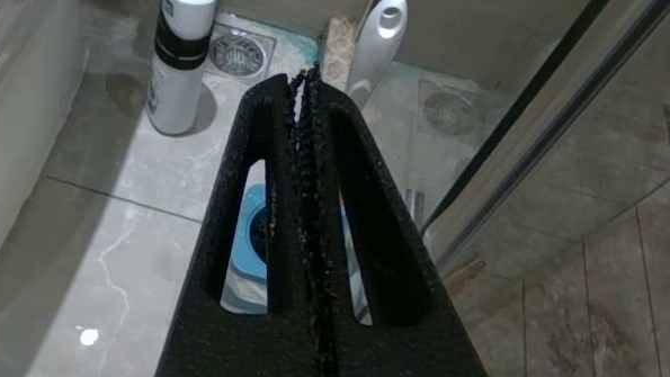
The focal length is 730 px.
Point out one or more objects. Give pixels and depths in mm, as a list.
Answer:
- white bottle (182,45): 784 mm

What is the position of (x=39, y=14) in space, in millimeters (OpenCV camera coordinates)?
(-226, -135, 523)

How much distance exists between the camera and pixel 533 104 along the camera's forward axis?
0.371 meters

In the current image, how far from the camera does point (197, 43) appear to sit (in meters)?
0.788

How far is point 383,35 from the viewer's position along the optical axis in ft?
1.589

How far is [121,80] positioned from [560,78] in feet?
2.354

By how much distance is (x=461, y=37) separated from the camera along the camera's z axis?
101.5 centimetres

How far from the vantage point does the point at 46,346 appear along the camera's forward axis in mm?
725

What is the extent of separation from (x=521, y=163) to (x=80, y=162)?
62.2cm

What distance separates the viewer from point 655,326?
98.4 cm

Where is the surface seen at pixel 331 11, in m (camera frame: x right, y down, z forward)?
(-0.006, -0.259, 1.050)

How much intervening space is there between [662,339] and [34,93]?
0.812 meters

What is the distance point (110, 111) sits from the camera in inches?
35.80

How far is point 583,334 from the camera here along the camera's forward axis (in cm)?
93.4
